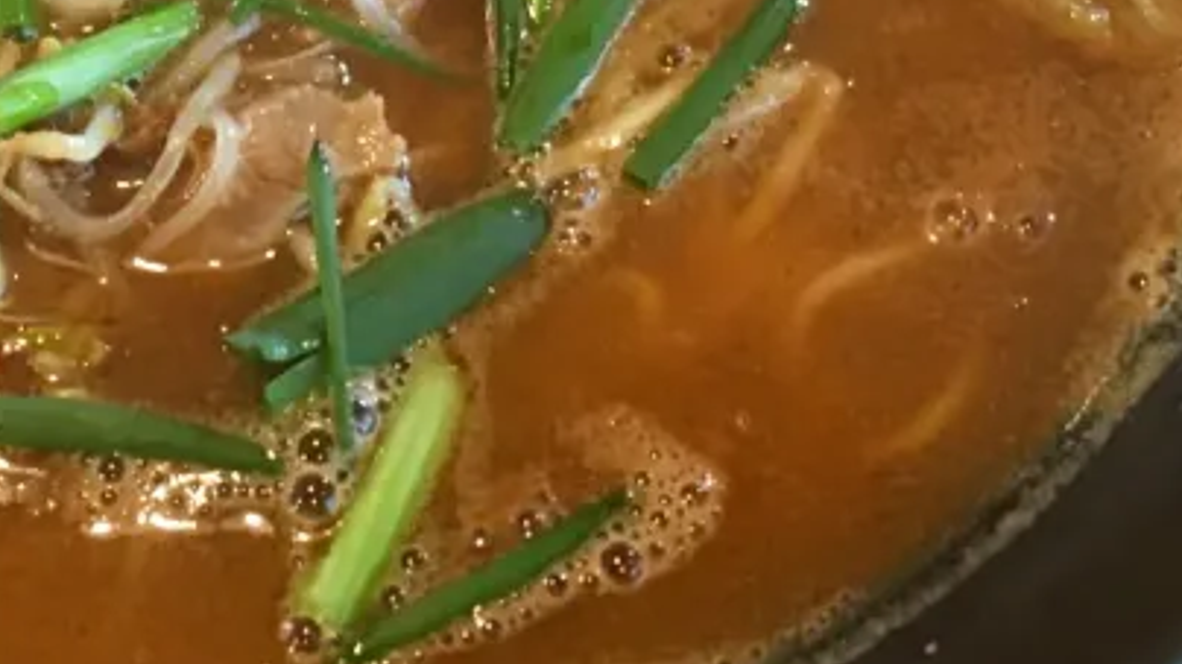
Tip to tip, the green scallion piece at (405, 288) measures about three centimetres.
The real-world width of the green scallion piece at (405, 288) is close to one centimetre.
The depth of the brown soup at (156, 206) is thirty-seven centimetres.
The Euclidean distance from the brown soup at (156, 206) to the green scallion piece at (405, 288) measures three centimetres.
